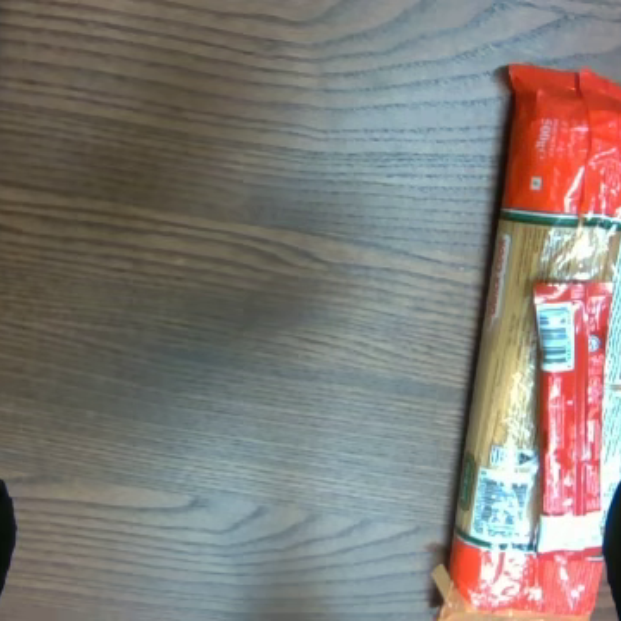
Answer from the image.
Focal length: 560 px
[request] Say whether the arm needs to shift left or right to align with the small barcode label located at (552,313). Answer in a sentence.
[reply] In this image, the small barcode label located at (552,313) sits on the gripper's right.
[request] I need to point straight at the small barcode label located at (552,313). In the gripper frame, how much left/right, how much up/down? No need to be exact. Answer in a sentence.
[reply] The sideways and vertical offset from the gripper's axis to the small barcode label located at (552,313) is 0.12 metres to the right and 0.04 metres down.
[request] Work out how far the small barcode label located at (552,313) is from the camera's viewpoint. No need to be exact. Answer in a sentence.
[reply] The distance between the lens and the small barcode label located at (552,313) is 0.26 metres.
